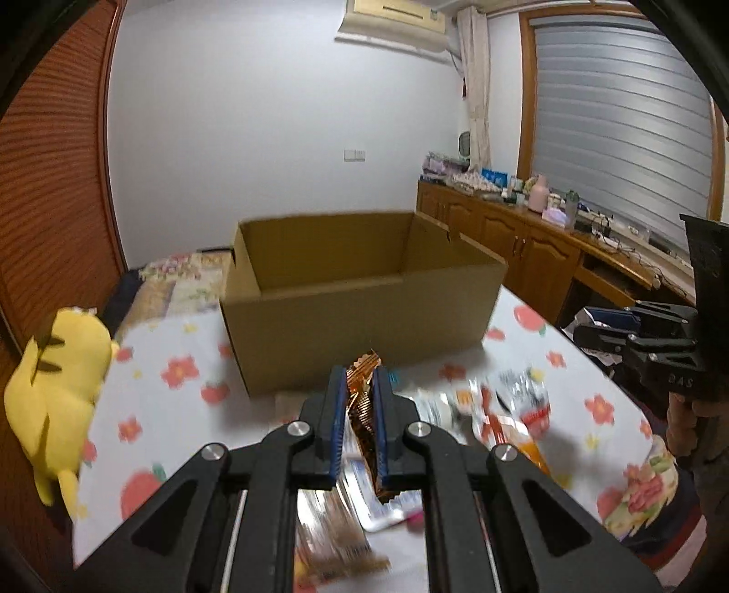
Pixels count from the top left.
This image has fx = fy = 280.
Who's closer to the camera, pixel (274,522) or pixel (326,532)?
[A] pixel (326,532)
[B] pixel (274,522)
B
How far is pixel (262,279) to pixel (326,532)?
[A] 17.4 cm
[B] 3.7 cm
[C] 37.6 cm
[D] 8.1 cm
C
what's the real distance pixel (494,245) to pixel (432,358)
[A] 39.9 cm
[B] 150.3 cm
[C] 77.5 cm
B
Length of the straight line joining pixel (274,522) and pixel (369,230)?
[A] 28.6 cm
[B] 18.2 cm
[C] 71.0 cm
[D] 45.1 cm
D
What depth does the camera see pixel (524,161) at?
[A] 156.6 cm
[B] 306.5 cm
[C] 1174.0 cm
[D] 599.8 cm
A
